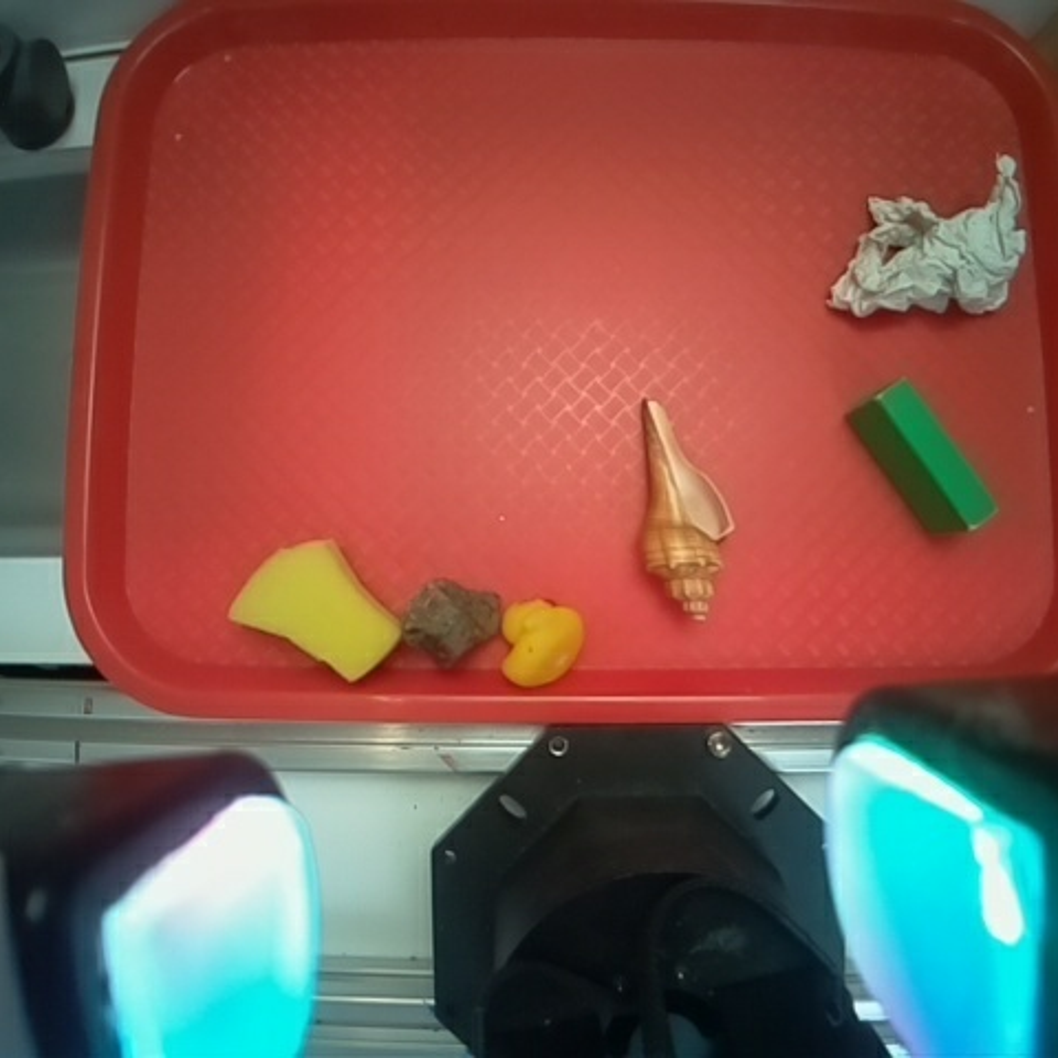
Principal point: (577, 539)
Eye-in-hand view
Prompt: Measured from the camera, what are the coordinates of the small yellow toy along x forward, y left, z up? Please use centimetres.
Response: [26.3, 1.2, -3.7]

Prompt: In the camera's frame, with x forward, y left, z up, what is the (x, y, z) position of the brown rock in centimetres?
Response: [26.8, 4.7, -3.0]

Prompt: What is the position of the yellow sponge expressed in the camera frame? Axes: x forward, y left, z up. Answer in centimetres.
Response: [26.2, 9.5, -2.5]

